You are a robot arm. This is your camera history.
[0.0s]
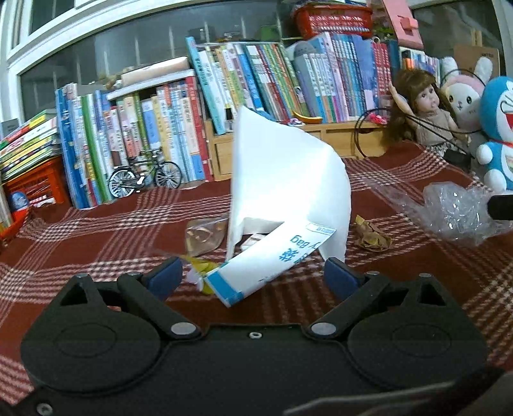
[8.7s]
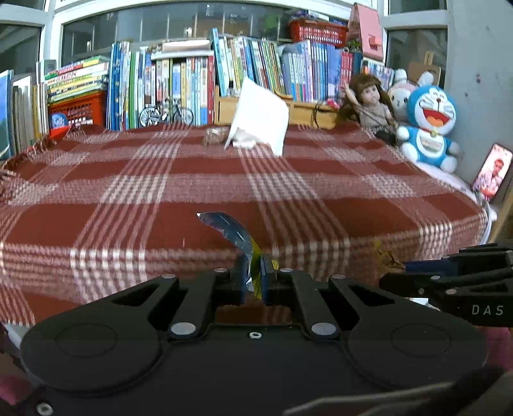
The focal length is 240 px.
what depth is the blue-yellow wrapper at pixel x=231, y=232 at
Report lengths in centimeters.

About 15.3 cm.

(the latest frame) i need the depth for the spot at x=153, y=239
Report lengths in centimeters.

About 21.9 cm.

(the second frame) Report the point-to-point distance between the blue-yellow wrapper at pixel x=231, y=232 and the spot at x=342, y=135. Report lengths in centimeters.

About 65.6 cm.

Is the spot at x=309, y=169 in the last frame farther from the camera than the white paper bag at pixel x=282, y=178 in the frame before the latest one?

Yes.

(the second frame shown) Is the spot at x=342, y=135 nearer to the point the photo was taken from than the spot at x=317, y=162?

No.

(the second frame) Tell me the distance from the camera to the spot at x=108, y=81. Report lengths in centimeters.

About 58.0 cm.

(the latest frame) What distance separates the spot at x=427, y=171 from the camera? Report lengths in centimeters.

About 49.1 cm.

